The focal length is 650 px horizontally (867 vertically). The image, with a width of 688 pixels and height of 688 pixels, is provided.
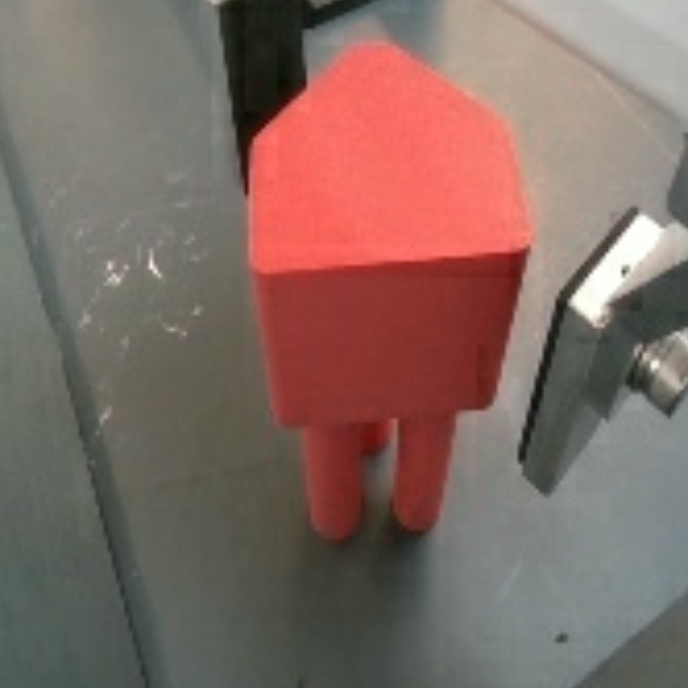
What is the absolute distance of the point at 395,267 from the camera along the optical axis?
11.8cm

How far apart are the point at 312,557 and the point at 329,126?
0.105m

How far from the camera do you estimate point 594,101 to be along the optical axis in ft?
0.964

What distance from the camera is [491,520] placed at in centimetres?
20.3

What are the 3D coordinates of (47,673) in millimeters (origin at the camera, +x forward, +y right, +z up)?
(156, -73, -61)

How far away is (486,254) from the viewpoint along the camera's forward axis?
0.117 metres

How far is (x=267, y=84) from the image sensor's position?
147 millimetres

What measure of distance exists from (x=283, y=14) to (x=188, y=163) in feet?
0.489

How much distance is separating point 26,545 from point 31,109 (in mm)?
181

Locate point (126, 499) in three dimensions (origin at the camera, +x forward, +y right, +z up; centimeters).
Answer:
(20.9, -7.0, -3.8)

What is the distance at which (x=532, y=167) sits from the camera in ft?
0.903

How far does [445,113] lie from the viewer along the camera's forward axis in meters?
0.135

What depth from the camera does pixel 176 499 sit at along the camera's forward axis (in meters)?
0.209

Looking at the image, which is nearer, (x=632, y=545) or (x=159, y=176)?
(x=632, y=545)

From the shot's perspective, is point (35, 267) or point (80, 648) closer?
point (80, 648)

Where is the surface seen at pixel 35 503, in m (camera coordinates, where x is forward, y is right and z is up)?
(0.182, -0.087, -0.034)

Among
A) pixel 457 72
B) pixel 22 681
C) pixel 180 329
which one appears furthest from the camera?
pixel 457 72

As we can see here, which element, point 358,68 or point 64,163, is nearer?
point 358,68

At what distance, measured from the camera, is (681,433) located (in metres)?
0.215

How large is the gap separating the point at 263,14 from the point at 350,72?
2.0cm

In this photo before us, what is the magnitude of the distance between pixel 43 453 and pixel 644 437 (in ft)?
0.633

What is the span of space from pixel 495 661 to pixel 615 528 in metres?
0.052

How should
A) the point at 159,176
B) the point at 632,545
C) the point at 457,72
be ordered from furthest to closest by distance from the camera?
the point at 457,72, the point at 159,176, the point at 632,545
